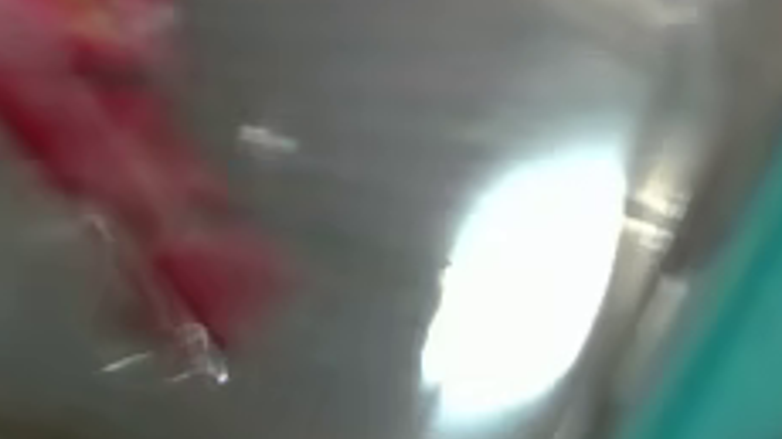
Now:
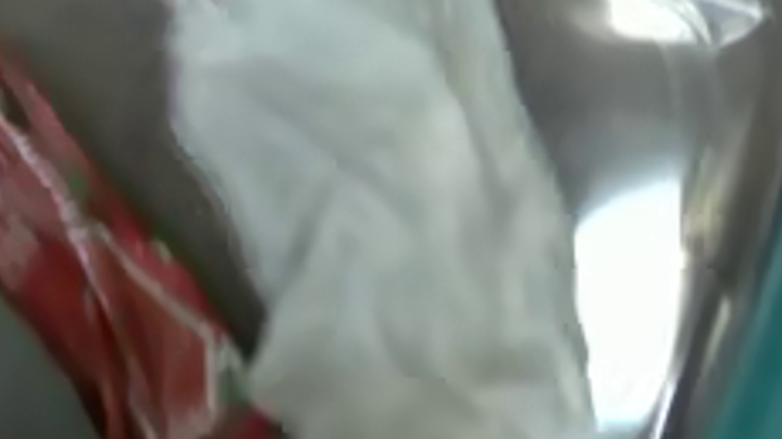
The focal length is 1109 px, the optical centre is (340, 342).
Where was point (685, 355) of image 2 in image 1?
[613, 331]
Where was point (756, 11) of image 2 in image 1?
out of view
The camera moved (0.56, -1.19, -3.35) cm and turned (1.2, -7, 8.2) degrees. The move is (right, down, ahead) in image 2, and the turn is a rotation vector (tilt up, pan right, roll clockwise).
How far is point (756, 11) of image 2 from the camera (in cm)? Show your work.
Match in image 1: out of view, so can't triangulate
Depth ≈ 24.7 cm
